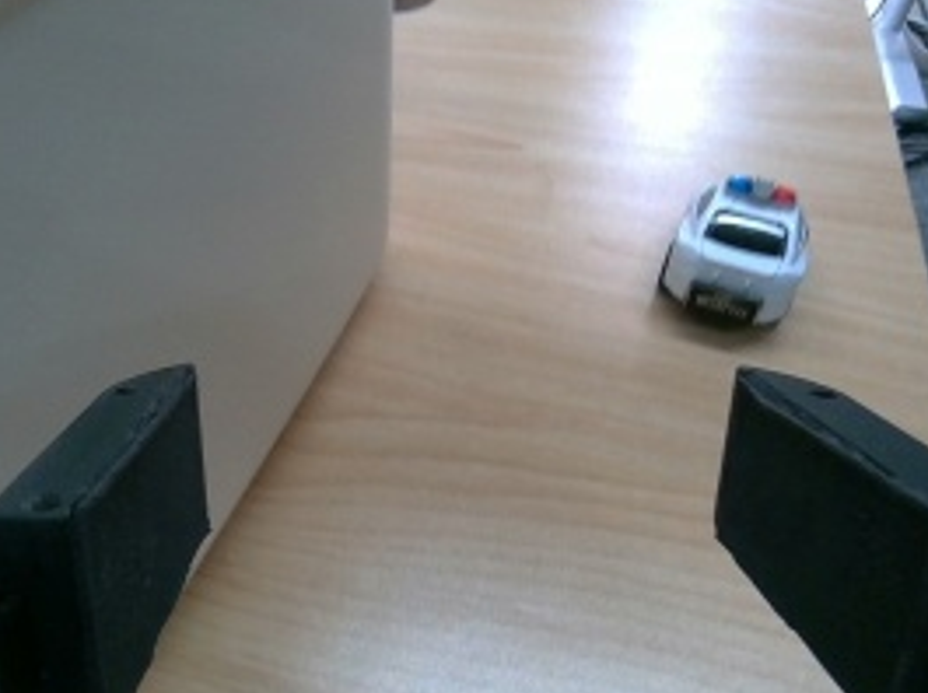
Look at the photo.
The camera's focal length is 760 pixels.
Give your best guess for how wide the small white toy police car is.
My estimate is 40 mm.
